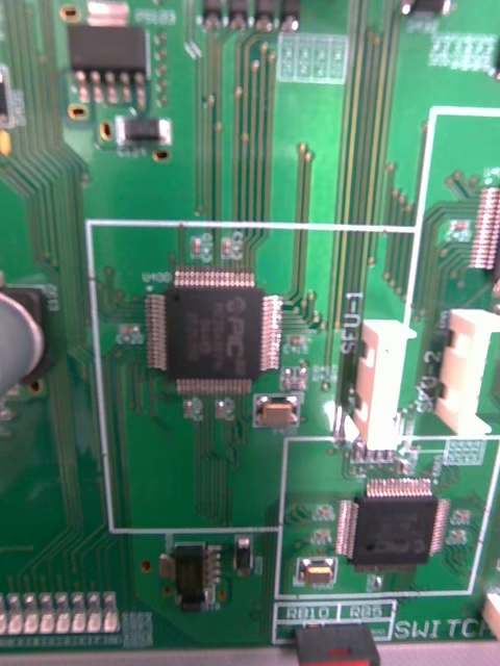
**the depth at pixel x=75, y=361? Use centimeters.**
4.4 centimeters

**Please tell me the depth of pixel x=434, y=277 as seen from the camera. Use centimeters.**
4.3 centimeters

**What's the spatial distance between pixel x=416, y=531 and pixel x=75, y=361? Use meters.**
0.045 meters

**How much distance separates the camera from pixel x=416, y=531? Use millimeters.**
50 millimeters

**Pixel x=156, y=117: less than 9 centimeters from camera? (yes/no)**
yes

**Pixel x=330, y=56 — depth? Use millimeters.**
37 millimeters

